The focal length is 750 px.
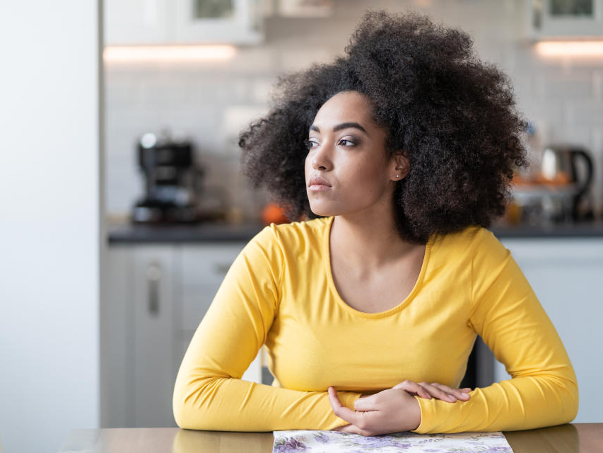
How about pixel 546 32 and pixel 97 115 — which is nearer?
pixel 97 115

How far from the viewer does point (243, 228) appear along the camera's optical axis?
2983 mm

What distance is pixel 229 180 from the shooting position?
349 cm

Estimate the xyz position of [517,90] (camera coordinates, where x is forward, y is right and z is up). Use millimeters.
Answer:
(3452, 986, 619)

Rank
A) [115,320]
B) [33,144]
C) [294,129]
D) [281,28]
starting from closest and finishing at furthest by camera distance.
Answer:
[294,129], [33,144], [115,320], [281,28]

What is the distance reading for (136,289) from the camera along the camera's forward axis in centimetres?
281

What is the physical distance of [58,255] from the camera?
2.25m

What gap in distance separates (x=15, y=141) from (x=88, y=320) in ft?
1.89

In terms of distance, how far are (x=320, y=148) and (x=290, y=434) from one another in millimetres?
508

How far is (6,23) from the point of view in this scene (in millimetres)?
2160

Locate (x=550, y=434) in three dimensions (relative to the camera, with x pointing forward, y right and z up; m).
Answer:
(1.26, 0.41, -0.35)

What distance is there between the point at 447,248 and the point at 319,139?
329mm

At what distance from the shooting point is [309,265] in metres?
1.44

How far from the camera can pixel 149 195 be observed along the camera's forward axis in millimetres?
3221

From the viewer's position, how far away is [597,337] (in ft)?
9.43

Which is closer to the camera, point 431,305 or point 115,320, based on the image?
point 431,305

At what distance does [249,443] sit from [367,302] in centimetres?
36

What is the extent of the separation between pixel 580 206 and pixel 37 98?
228cm

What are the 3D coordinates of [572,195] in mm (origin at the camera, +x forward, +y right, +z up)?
(3227, 1156, 134)

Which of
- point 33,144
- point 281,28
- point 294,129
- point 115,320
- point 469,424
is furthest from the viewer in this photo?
point 281,28

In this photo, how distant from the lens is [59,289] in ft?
7.41

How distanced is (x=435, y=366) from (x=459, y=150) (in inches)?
16.1

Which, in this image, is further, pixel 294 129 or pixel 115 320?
pixel 115 320
